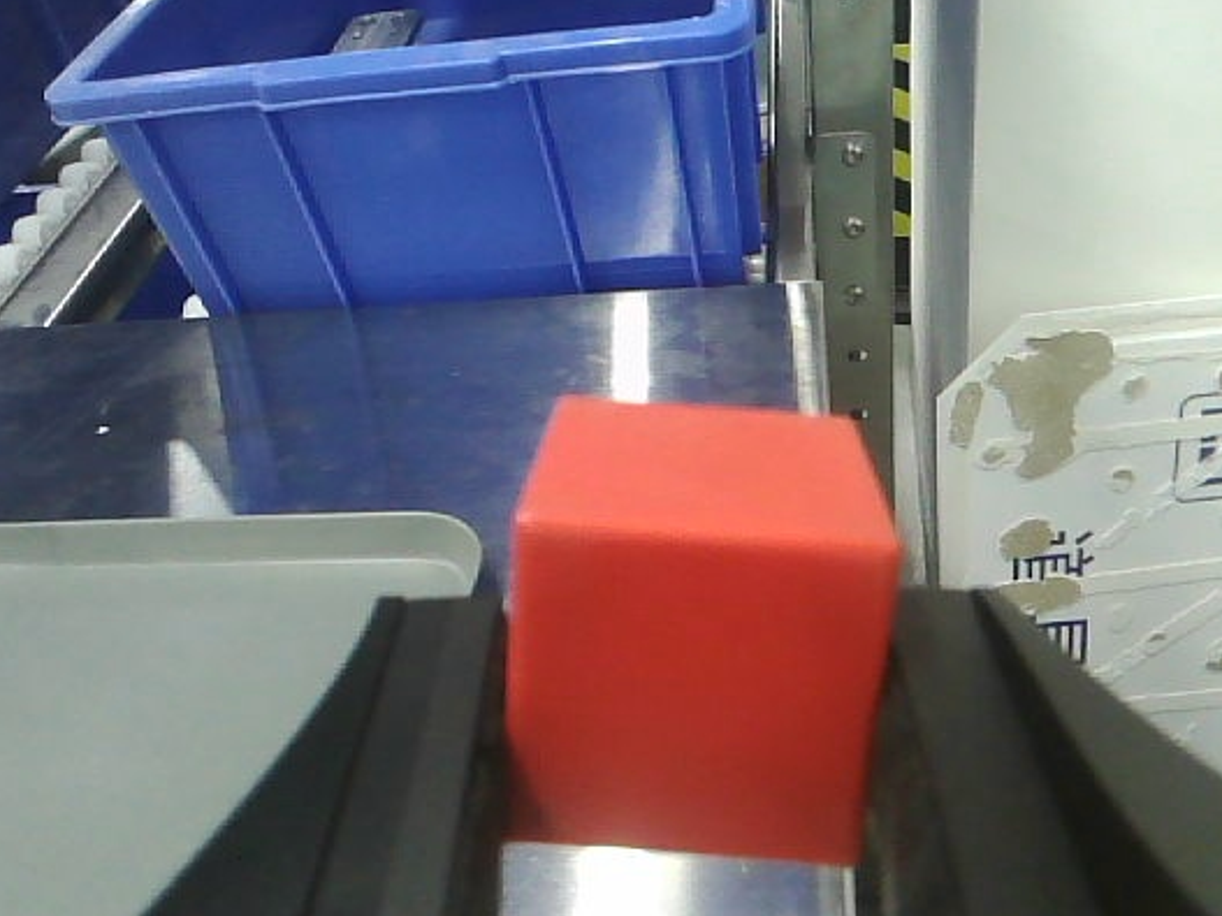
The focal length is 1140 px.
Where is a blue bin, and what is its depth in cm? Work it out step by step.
Pixel: (559, 133)
Opposite edges: (58, 79), (752, 73)
Size in pixels = √((752 - 58)² + (79 - 73)²) = 694 px
Actual size ≈ 34.3 cm
Distance from the camera = focal length × actual size / size in pixels = 1140 × 34.3 / 694 = 56.3 cm
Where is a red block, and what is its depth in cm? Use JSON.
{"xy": [703, 594], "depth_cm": 9.5}
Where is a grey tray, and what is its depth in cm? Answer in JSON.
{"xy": [137, 664], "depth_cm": 40.6}
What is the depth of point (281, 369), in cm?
57.6
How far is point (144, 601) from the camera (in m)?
0.433
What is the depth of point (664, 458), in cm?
10.5
